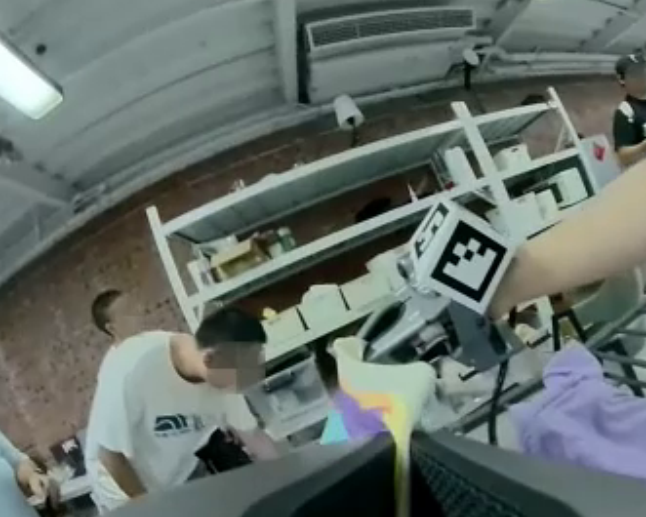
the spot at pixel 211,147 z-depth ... 2.22 m
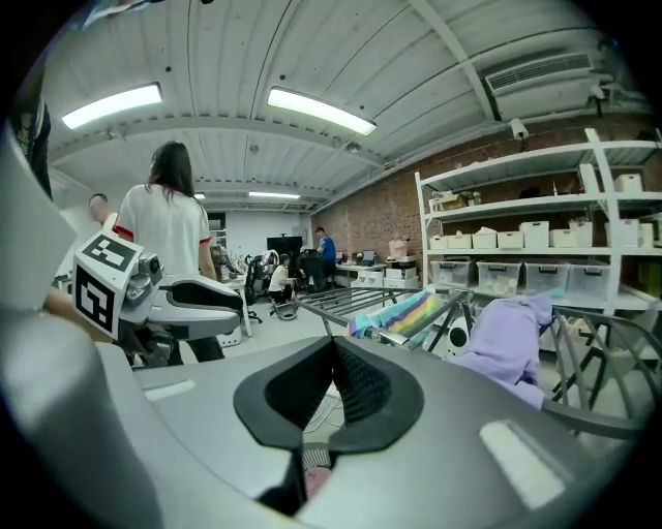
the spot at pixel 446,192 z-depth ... 1.38 m
